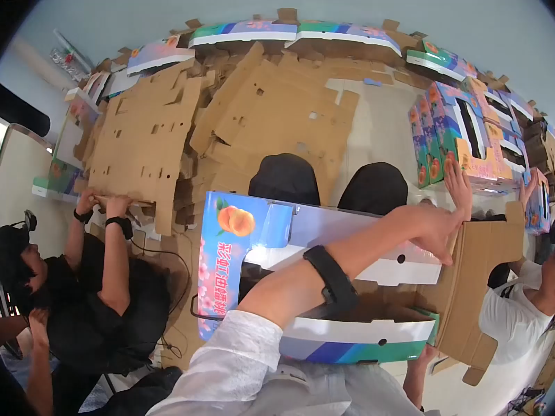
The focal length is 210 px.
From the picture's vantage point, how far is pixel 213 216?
29.0cm

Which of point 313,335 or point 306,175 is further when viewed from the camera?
point 306,175

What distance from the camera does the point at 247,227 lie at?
0.282 metres

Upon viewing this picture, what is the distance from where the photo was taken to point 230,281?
286 mm

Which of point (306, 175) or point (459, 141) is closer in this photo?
point (306, 175)

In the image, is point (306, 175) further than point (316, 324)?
Yes

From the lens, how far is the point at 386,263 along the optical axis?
276 millimetres

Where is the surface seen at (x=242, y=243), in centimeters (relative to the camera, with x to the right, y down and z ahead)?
(-4.7, 4.9, 28.5)

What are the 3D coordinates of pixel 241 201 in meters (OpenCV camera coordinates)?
(-0.049, -0.009, 0.284)

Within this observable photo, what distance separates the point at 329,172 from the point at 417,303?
0.560 metres

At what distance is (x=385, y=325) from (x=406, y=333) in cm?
4.9

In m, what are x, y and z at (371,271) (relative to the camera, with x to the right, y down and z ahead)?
(0.135, 0.093, 0.278)

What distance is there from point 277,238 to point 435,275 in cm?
27.5

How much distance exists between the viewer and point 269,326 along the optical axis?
0.653 ft

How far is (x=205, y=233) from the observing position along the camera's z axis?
0.292 m

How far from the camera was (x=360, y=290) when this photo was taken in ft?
1.161

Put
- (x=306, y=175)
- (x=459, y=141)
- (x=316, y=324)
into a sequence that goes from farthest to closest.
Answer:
(x=459, y=141) > (x=306, y=175) > (x=316, y=324)

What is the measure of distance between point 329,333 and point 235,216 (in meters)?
0.218

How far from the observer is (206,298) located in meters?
0.291

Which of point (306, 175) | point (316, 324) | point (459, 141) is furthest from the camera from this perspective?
point (459, 141)

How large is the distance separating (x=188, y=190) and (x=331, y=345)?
0.709 meters

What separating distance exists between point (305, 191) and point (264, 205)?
12.5cm

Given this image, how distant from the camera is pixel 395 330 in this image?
0.249m
